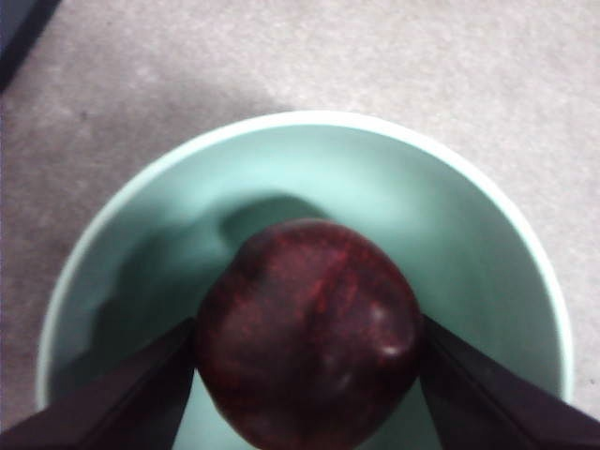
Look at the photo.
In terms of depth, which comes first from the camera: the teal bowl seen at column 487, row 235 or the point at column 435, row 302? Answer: teal bowl seen at column 487, row 235
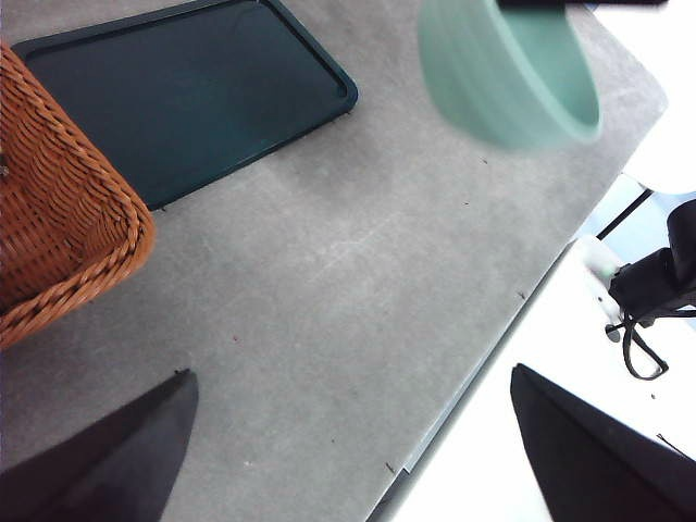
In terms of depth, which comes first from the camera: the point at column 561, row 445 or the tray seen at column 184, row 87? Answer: point at column 561, row 445
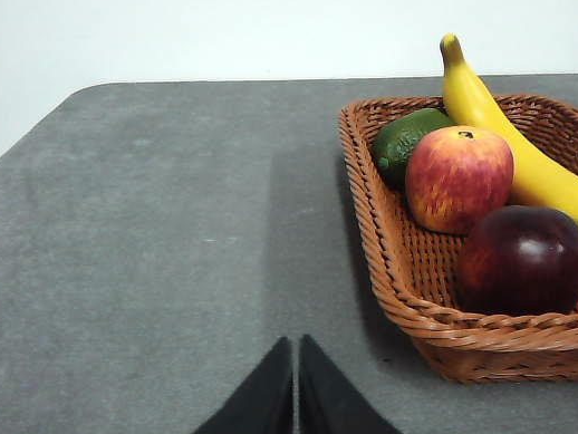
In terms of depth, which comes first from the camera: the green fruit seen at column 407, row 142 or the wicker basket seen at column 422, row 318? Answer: wicker basket
